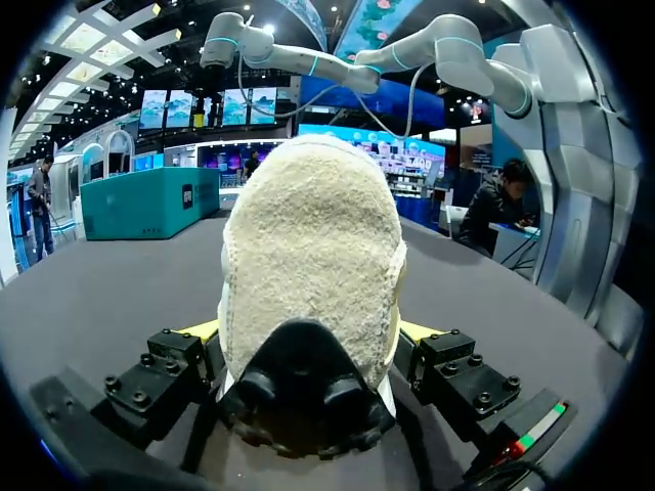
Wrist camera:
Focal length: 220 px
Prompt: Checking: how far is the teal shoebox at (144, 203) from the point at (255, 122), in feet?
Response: roughly 17.6ft

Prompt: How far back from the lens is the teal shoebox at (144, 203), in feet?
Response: roughly 1.0ft

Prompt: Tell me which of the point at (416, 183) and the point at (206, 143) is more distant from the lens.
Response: the point at (206, 143)

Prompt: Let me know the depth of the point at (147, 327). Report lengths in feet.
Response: roughly 0.4ft

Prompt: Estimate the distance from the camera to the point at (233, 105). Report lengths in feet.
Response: roughly 14.0ft

